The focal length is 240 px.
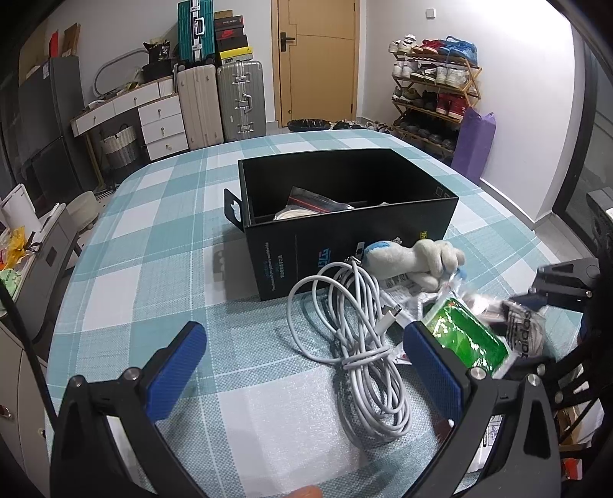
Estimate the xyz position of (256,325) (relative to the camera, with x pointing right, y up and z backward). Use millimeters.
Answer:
(-37, -53, -169)

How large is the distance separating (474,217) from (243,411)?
364mm

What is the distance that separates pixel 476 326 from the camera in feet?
0.42

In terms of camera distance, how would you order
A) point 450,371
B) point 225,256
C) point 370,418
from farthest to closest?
point 225,256
point 370,418
point 450,371

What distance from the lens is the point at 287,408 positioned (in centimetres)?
12.4

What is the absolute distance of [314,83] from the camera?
195.9 centimetres

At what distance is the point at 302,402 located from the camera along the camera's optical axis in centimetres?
12.8

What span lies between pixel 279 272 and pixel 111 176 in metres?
2.17

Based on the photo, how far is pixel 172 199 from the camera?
31.3 centimetres

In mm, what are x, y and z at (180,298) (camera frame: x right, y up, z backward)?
(-110, -38, -184)

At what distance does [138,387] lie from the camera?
5.6cm

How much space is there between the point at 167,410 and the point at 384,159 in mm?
293

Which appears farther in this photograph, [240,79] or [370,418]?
[240,79]

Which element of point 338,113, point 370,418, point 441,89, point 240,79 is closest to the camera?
point 370,418

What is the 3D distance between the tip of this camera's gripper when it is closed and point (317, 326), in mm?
44

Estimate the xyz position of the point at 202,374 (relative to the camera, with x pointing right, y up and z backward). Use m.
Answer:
(-0.072, -0.083, -0.138)

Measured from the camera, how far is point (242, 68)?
1287 mm

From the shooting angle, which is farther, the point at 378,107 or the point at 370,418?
the point at 378,107

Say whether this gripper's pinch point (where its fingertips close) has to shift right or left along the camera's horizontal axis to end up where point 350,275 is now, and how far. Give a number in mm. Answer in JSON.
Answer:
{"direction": "right", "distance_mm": 33}

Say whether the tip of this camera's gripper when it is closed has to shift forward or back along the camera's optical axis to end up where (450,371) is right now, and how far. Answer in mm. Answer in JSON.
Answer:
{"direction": "back", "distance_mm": 63}

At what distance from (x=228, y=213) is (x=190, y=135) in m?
1.82

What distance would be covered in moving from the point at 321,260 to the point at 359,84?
2.75 meters

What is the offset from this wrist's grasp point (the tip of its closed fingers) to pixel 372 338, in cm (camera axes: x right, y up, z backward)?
(4.1, -1.5, -0.1)

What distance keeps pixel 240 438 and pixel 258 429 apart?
14mm

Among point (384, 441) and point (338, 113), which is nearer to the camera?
point (384, 441)

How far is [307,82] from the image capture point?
1.93m

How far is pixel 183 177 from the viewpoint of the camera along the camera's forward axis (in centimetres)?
36.7
